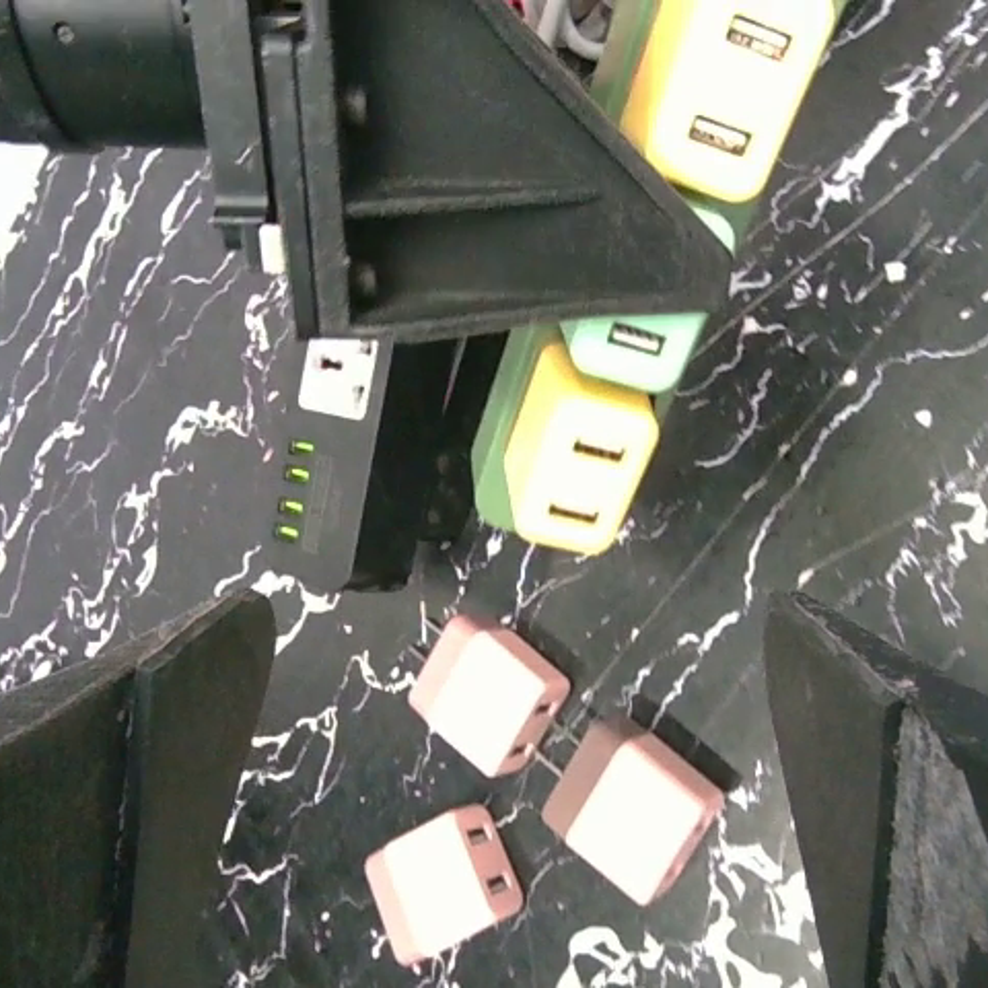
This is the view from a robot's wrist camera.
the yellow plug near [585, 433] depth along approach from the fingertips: 6 centimetres.
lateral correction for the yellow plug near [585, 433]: Right.
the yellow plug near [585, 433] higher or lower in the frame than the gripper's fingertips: Higher.
